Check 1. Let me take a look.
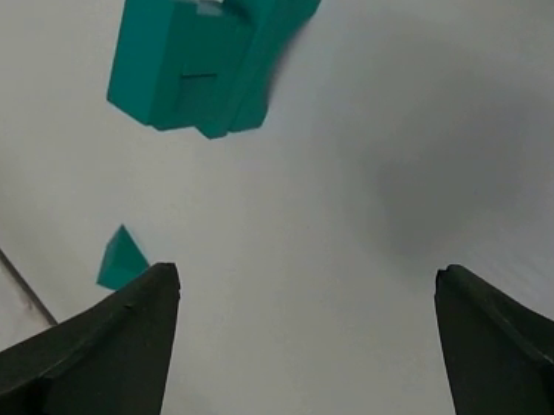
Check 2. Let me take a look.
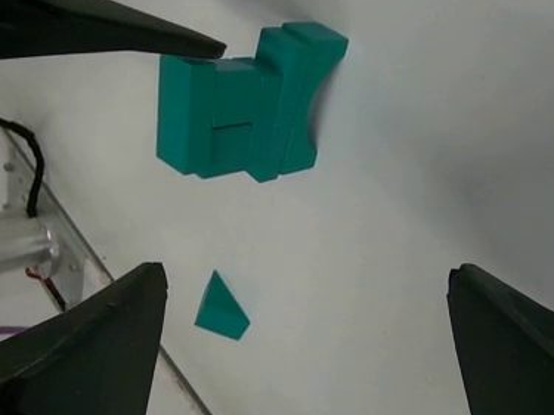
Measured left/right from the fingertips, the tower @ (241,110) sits 31 mm left.
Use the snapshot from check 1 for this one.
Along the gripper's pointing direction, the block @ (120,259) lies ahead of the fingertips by 129 mm.
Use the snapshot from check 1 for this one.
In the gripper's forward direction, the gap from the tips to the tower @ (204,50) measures 113 mm.
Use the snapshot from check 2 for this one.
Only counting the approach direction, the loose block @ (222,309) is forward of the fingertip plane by 119 mm.
